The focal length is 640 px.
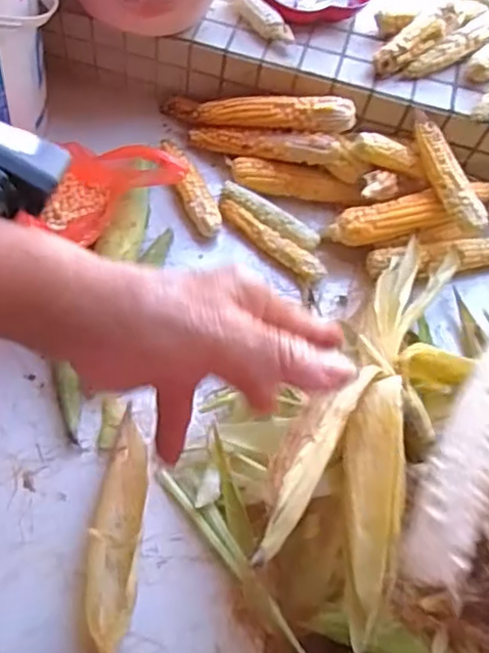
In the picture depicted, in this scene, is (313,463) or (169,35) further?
(169,35)

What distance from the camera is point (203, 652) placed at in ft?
2.174

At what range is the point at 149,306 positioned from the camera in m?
0.255

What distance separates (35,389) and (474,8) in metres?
0.756

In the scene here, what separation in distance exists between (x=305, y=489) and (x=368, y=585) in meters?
0.089

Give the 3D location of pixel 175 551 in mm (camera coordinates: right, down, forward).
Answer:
(-75, 216, 695)

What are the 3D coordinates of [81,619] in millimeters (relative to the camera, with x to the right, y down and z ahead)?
(-159, 267, 652)

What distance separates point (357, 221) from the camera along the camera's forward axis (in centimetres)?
80.5

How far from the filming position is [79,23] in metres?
0.820

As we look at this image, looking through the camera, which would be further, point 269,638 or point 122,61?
point 122,61

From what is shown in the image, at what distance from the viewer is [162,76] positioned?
873mm

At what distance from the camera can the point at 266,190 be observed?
86.8 cm

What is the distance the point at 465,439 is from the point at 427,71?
516mm

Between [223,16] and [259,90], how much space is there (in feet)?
0.397

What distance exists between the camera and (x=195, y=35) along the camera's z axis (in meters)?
0.830

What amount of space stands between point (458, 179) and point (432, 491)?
428mm

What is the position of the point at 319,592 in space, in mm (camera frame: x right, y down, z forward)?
(62, 234, 667)

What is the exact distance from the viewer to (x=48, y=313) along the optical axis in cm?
25.7

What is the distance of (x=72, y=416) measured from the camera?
0.705m

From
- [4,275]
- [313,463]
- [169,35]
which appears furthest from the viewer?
[169,35]

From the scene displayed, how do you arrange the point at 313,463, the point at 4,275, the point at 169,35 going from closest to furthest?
the point at 4,275, the point at 313,463, the point at 169,35

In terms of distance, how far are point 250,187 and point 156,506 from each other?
1.359 feet

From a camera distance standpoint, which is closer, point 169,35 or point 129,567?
point 129,567
